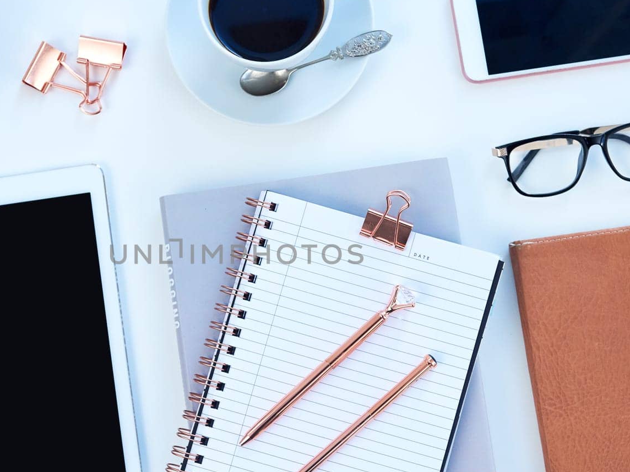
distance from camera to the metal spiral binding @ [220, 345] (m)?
roughly 0.568 metres
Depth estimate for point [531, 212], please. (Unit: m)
roughly 0.602 metres
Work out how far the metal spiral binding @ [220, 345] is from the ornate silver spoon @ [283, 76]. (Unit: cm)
roughly 17.9 centimetres
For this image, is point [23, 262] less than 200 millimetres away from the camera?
no
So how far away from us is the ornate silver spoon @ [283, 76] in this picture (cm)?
roughly 56.4 centimetres
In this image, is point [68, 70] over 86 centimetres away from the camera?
no
